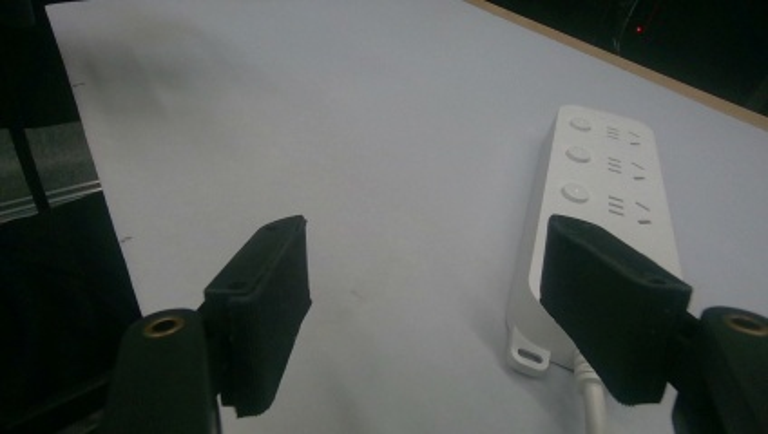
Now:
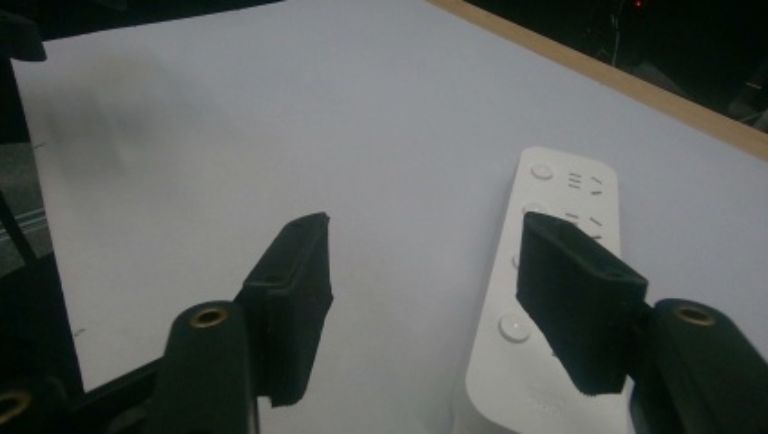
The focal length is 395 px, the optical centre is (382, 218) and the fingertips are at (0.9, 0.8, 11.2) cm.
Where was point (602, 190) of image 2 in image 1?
[640, 142]
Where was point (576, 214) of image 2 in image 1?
[618, 159]
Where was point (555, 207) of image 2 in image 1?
[597, 152]
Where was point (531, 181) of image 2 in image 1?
[571, 131]
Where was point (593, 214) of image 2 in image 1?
[634, 160]
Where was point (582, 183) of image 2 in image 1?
[621, 136]
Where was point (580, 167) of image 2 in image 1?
[617, 123]
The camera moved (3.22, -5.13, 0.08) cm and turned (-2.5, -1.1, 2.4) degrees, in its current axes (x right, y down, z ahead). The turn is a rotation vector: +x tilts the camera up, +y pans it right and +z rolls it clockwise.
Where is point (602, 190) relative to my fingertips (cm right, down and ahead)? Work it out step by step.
Same point in image 1: (640, 142)
Lens distortion: small
Corrected for the turn = (640, 142) rotated by (2.5, 1.1, -2.4) degrees = (650, 112)
Shift in y = 112 − 190 = -78 px
Pixels from centre = 112 − 218 = -106 px
Depth = (focal length × move down − pixels from centre × move ahead) / shift = (395 × (-5.13) − (-106) × 0.08) / (-78) = (-2026.35 − (-8.48)) / (-78) = -2017.87 / (-78) = 25.9 cm
Right of the camera ≈ 14.6 cm
Down from the camera ≈ -1.8 cm
From the fingertips = (right, down, depth) − fingertips = (14.6, -1.8, 25.9) − (0.9, 0.8, 11.2) = (13.7, -2.6, 14.7) cm
If I closed now, would that point be between the fingertips? no
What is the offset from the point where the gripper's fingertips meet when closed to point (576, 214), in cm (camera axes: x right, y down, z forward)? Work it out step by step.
Same point in image 1: (618, 159)
Lens distortion: small
Corrected for the turn = (618, 159) rotated by (2.5, 1.1, -2.4) degrees = (627, 130)
Shift in y = 130 − 214 = -84 px
Pixels from centre = 130 − 218 = -88 px
Depth = (focal length × move down − pixels from centre × move ahead) / shift = (395 × (-5.13) − (-88) × 0.08) / (-84) = (-2026.35 − (-7.04)) / (-84) = -2019.31 / (-84) = 24.0 cm
Right of the camera = (x − centre x) × depth / focal length = (576 − 382) × 24.0 / 395 = 11.8 cm
Down from the camera = (y − centre y) × depth / focal length = (214 − 218) × 24.0 / 395 = -0.2 cm
From the fingertips = (right, down, depth) − fingertips = (11.8, -0.2, 24.0) − (0.9, 0.8, 11.2) = (10.9, -1.0, 12.8) cm
If I closed now, would that point be between the fingertips? no
